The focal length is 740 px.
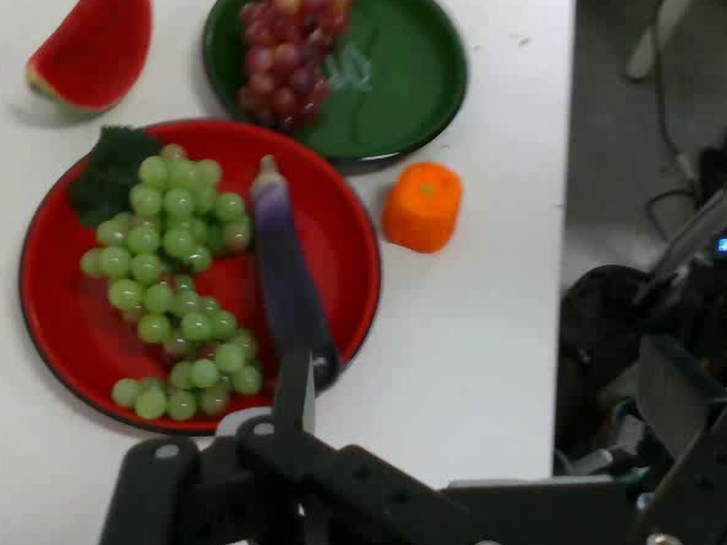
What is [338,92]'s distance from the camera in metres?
0.630

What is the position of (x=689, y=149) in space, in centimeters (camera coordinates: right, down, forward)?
(60.0, -22.7, 138.2)

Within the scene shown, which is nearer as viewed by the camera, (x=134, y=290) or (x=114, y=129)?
(x=134, y=290)

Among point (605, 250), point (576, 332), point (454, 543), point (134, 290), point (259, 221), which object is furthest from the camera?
point (605, 250)

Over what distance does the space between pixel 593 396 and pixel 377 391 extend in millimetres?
525

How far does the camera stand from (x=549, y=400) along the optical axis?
1.759 ft

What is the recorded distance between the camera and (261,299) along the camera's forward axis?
0.538m

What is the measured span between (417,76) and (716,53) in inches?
44.00

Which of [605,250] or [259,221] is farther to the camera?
[605,250]

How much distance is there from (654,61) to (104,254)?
1282 millimetres

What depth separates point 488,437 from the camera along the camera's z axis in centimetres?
51.8

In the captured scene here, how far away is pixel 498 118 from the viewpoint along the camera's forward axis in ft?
2.110

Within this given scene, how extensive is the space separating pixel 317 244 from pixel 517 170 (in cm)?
18.6

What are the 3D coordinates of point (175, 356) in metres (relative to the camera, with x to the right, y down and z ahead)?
(-0.124, 0.056, 0.486)

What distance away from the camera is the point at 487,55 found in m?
0.675

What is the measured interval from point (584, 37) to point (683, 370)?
1.439m

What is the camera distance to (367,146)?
604 mm

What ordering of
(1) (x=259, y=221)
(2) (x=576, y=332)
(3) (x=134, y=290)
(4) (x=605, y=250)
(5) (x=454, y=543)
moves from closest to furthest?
(5) (x=454, y=543)
(3) (x=134, y=290)
(1) (x=259, y=221)
(2) (x=576, y=332)
(4) (x=605, y=250)

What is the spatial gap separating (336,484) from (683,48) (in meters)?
1.603

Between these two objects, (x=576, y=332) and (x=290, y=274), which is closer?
(x=290, y=274)

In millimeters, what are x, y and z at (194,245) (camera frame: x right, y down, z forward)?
(-114, -18, 497)

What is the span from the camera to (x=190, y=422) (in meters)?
0.466

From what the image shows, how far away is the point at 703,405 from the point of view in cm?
14.8
